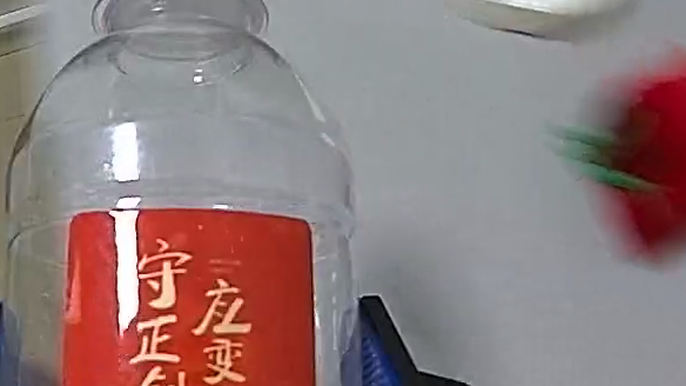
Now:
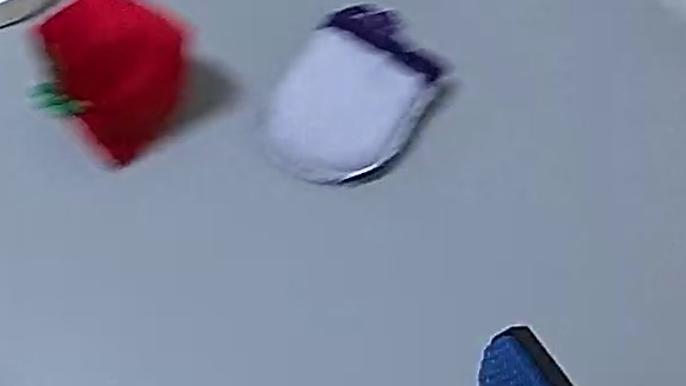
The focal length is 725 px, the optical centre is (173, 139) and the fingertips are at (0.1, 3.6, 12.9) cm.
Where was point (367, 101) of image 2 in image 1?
out of view
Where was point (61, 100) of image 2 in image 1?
[604, 164]
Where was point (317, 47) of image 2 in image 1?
out of view
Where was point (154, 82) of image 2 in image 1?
out of view
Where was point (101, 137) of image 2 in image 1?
[642, 225]
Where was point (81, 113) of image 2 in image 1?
[629, 190]
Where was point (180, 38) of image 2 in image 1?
out of view
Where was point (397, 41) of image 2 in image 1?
out of view
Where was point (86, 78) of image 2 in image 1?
[664, 160]
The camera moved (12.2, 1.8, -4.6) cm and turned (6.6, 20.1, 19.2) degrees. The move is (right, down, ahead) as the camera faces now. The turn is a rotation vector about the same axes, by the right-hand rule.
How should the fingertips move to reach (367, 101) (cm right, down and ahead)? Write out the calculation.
Same point in image 1: out of view, so can't triangulate
Depth by eye ≈ 30.1 cm
Right of the camera ≈ 8.3 cm
Down from the camera ≈ -1.7 cm
Offset = (right, down, depth) − fingertips = (8.3, -1.7, 30.1) − (0.1, 3.6, 12.9) = (8.2, -5.3, 17.2) cm
Would closing now pinch that exact spot? no
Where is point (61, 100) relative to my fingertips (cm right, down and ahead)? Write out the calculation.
Same point in image 1: (604, 164)
Lens distortion: too large to triangulate
Depth by eye ≈ 32.5 cm
Right of the camera = (x − centre x) × depth ÷ focal length = (61 − 173) × 32.5 ÷ 725 = -5.0 cm
Down from the camera = (y − centre y) × depth ÷ focal length = (100 − 139) × 32.5 ÷ 725 = -1.7 cm
Offset = (right, down, depth) − fingertips = (-5.0, -1.7, 32.5) − (0.1, 3.6, 12.9) = (-5.1, -5.3, 19.6) cm
Would closing now pinch that exact spot? no
